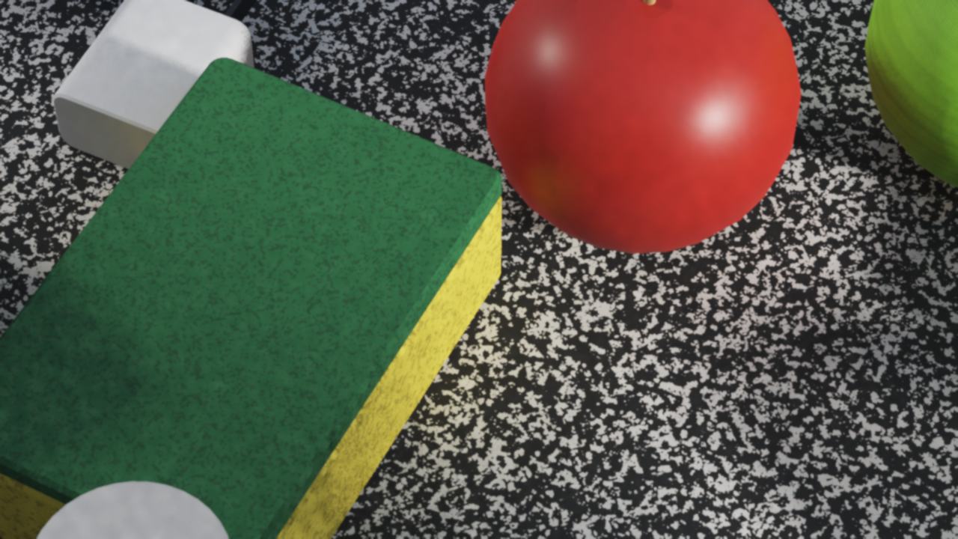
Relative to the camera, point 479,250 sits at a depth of 546 mm.
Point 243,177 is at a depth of 541 mm.
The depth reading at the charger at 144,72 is 579 mm.
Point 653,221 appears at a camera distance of 541 mm.
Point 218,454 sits 503 mm from the camera.
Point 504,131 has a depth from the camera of 546 mm.
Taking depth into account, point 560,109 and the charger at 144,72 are 101 mm apart.
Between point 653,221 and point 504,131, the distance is 36 mm.
